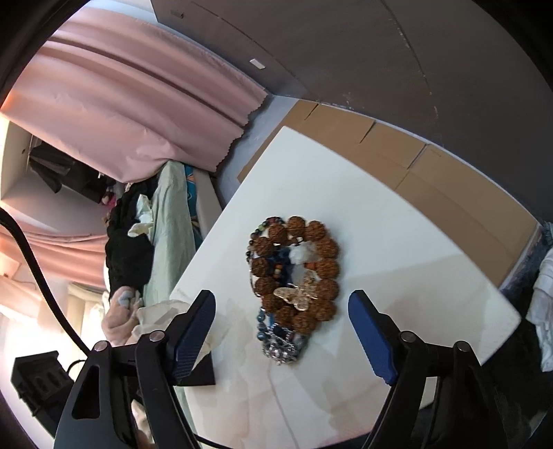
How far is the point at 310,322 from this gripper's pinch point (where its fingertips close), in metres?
0.05

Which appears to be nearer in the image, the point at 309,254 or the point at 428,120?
the point at 309,254

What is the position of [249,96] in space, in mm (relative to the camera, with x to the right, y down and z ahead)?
(-220, -1039, 1308)

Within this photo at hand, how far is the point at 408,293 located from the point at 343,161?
139mm

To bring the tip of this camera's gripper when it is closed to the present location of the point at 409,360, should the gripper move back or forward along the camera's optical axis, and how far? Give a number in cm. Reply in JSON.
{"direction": "back", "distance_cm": 7.4}

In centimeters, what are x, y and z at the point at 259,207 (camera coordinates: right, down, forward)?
(-2.7, -4.0, 28.1)

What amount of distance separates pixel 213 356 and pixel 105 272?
71.95 inches

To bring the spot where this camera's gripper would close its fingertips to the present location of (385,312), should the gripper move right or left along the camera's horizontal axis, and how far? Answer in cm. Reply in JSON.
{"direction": "right", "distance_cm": 7.4}

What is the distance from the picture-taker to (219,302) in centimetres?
28.4

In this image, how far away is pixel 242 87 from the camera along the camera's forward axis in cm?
124.1

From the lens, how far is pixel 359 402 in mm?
115

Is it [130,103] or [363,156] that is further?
[130,103]

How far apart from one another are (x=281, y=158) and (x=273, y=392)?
0.28 m

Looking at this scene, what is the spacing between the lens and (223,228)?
33.8cm

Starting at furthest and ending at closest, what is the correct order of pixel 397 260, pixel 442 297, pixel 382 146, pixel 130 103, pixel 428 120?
pixel 130 103
pixel 382 146
pixel 428 120
pixel 397 260
pixel 442 297

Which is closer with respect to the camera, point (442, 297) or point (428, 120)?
point (442, 297)

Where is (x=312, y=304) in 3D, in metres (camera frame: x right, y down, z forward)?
(0.026, 0.052, 0.161)

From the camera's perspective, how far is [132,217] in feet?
3.29

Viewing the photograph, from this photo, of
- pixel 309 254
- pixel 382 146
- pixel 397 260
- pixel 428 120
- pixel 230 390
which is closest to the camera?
pixel 397 260

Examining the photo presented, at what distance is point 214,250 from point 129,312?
19.83 inches

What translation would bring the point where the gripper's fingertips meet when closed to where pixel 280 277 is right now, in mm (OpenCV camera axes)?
(0, 0, 61)

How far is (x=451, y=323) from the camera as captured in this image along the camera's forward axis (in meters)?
0.09

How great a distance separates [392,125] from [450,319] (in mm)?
785

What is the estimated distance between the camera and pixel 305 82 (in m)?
0.82

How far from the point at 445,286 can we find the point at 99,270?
2502 mm

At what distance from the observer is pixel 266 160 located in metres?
0.30

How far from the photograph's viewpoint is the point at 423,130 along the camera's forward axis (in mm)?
497
